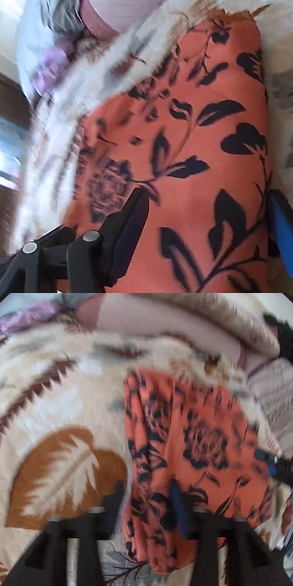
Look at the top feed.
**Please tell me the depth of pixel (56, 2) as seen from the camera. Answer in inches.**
21.9in

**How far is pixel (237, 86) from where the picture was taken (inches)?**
5.0in

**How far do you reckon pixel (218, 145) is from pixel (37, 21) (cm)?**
81.0cm

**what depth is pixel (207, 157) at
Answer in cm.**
12.0cm

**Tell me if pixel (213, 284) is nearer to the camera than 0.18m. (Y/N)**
Y

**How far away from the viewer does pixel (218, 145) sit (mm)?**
118mm

